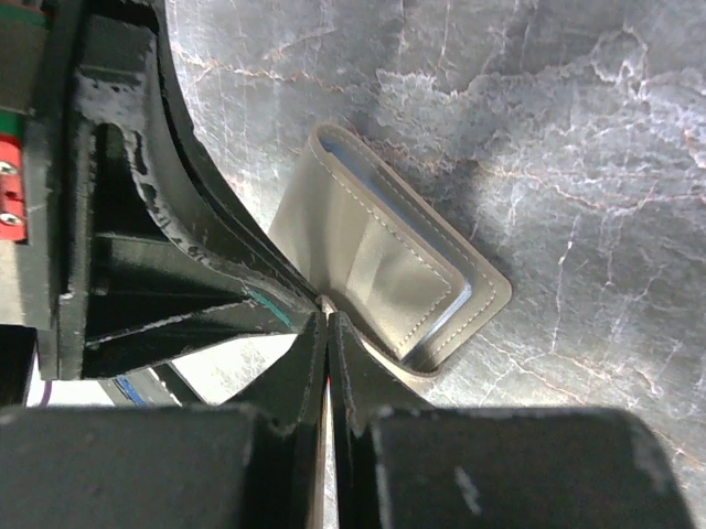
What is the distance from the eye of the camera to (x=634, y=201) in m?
0.11

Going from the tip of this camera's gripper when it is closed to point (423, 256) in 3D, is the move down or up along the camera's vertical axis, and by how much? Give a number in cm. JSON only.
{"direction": "up", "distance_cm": 2.0}

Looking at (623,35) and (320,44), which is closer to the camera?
(623,35)

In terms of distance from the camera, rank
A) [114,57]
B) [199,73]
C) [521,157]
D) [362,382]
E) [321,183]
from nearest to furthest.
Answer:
[114,57] < [362,382] < [521,157] < [321,183] < [199,73]

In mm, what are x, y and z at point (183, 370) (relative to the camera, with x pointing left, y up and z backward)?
(116, -73, -321)

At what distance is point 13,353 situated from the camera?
0.11m

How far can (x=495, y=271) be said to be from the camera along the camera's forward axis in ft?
0.47

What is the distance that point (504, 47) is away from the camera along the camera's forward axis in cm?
12.0

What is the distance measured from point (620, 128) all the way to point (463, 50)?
4.4 centimetres

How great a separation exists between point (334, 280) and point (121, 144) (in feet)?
0.28

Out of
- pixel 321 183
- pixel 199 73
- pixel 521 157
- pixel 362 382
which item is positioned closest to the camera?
pixel 362 382

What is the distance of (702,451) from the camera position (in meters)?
0.12

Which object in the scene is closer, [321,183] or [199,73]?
[321,183]

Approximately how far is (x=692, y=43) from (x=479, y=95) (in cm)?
4.6

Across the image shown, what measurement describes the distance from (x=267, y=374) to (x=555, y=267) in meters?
0.08

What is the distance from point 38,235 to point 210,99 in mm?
148

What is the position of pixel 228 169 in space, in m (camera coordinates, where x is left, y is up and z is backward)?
(0.055, 0.042, -0.209)

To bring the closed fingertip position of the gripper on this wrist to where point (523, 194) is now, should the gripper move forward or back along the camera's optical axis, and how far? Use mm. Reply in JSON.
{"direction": "back", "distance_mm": 19}

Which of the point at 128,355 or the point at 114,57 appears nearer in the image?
the point at 114,57

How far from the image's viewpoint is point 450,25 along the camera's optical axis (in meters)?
0.13

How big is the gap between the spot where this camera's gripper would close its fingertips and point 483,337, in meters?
0.05

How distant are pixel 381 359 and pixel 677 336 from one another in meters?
0.08

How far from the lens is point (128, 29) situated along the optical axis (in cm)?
7.3

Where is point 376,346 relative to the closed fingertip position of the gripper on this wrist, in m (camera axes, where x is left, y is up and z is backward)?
(-0.015, -0.009, -0.008)

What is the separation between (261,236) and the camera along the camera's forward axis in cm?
14.3

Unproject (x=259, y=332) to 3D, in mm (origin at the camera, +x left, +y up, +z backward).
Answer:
(32, -24, -164)

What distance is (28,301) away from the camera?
0.263ft
